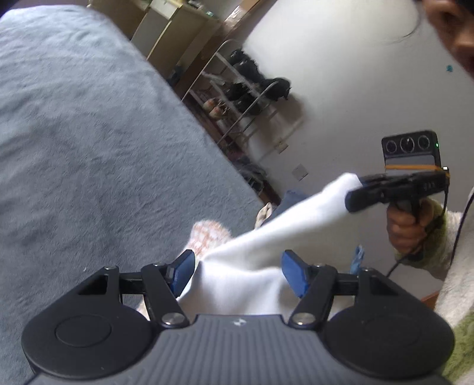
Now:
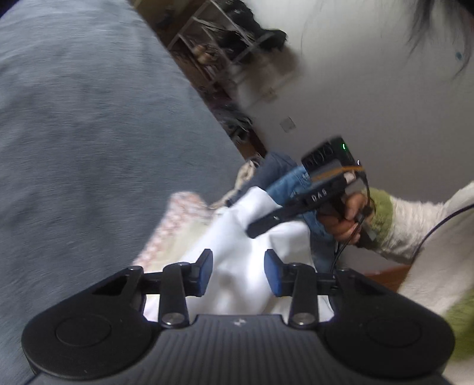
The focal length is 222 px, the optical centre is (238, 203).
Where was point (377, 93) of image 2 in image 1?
[382, 127]
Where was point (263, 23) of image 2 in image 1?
[267, 74]
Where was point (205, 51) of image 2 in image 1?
[215, 105]
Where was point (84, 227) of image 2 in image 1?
[100, 256]
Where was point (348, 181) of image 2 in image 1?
moved
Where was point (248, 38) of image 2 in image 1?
[255, 89]
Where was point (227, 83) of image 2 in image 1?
[238, 137]
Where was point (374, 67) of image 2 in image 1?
[375, 102]
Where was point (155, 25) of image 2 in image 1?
[166, 81]
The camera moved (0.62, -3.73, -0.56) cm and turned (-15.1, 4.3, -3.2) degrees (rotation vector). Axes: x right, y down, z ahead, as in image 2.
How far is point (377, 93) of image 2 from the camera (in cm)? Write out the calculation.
Same point in image 1: (382, 127)
Lens distortion: too large to triangulate
Estimated depth ≈ 94.5 cm
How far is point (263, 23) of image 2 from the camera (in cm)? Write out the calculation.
Same point in image 1: (267, 74)
Lens distortion: too large to triangulate
Estimated depth ≈ 101.9 cm
